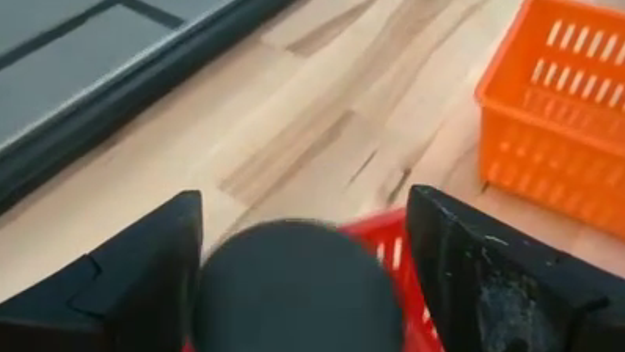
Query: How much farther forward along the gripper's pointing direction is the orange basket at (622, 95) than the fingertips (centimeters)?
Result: roughly 17.2 cm
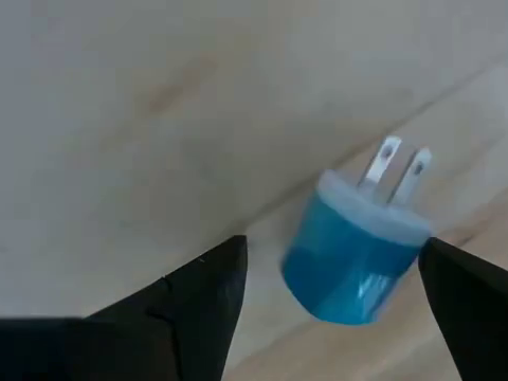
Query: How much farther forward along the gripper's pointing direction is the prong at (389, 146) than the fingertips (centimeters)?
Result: roughly 1.4 cm
